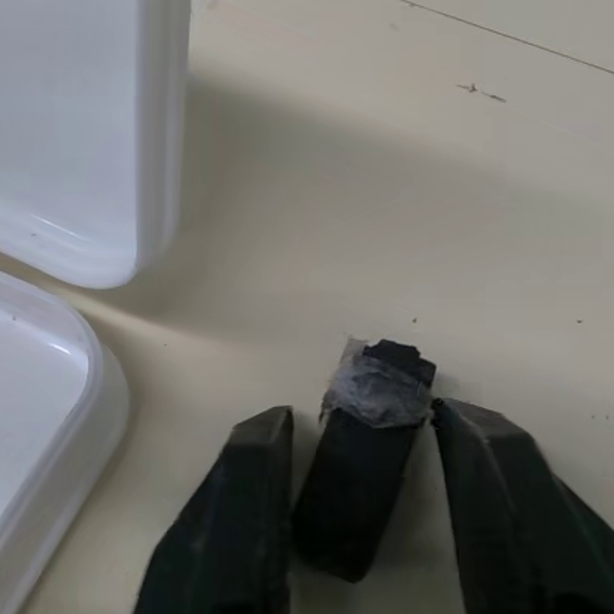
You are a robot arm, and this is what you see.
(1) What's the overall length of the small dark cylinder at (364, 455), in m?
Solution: Roughly 0.041 m.
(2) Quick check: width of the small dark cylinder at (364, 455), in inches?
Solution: Roughly 0.6 in.
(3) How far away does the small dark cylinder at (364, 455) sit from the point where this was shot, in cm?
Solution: Roughly 9.6 cm.
